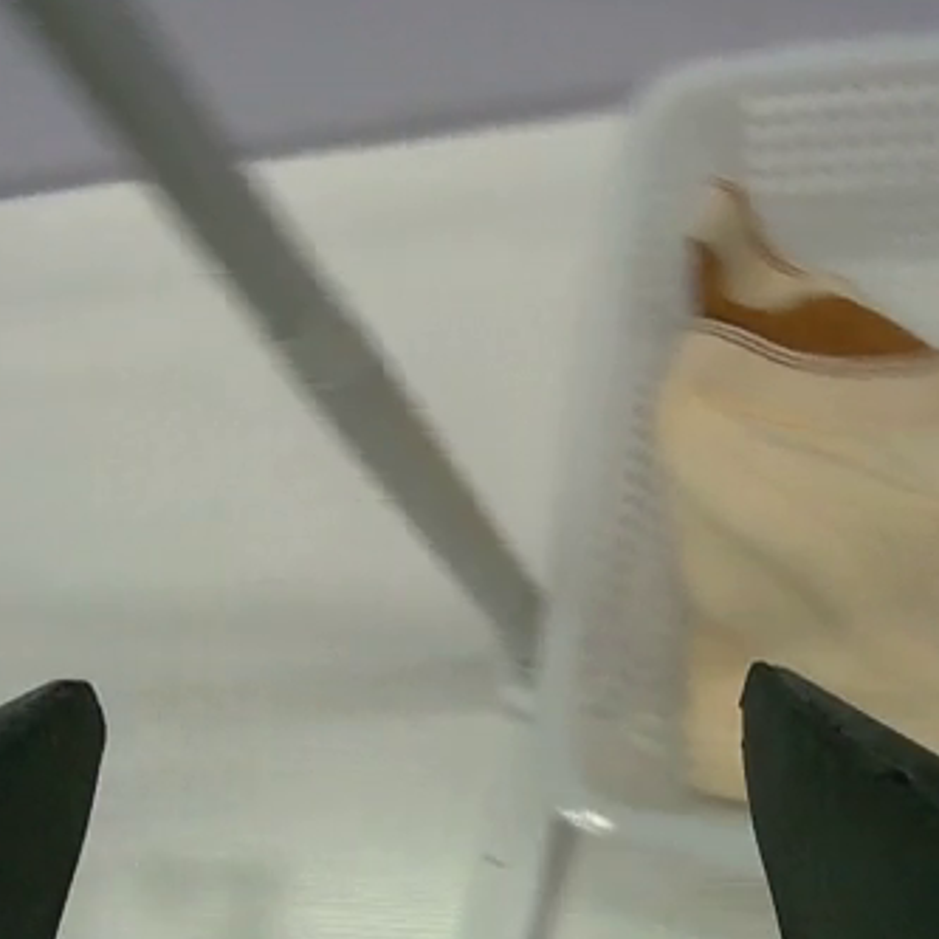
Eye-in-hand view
Compared with the fingertips, the fabric at column 917, row 528 sits off to the side by 0.165 metres right.
Counting only the direction the gripper points, the fabric at column 917, row 528 is ahead of the jaw tips by 0.170 metres.
